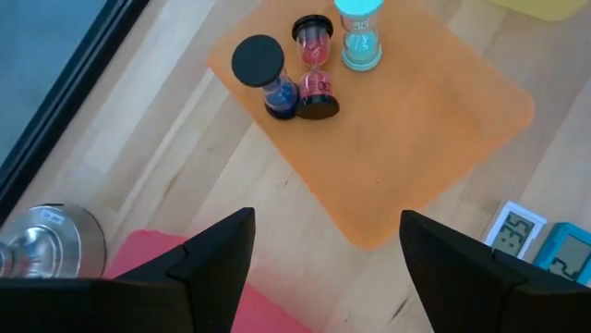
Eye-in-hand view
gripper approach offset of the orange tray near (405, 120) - 22.1cm
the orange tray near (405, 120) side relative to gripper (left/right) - Right
